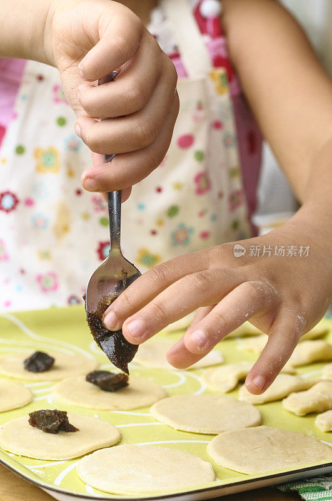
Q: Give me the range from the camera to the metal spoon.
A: 17.4 inches
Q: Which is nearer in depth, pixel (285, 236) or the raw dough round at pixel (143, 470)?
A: The raw dough round at pixel (143, 470)
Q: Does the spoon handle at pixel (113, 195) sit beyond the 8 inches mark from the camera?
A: Yes
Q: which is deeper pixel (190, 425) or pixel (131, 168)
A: Pixel (190, 425)
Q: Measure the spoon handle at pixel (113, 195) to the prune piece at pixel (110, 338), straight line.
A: 2.9 inches
